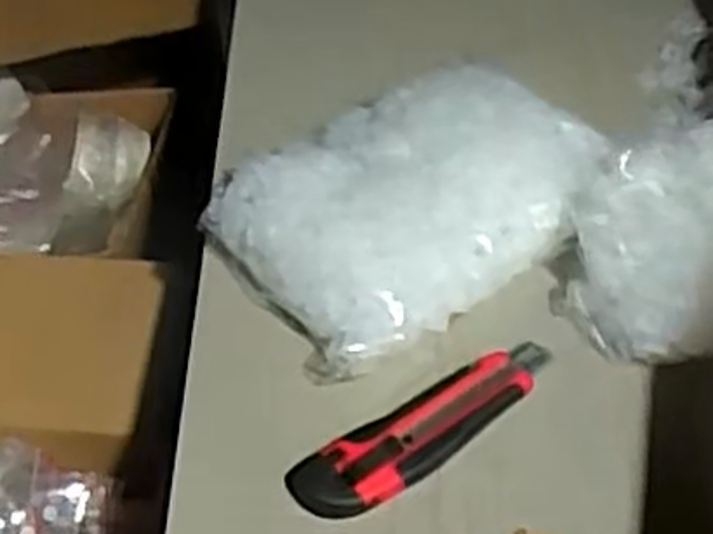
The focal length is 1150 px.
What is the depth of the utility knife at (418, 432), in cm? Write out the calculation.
Edge pixels: (297, 502), (551, 358)
True span parallel to the image plane ≈ 15.3 cm
Span in the image = sqrt((551 - 297)^2 + (502 - 358)^2) = 292 px
Depth = focal length * true span / span in the image = 1150 * 15.3 / 292 = 60.3 cm
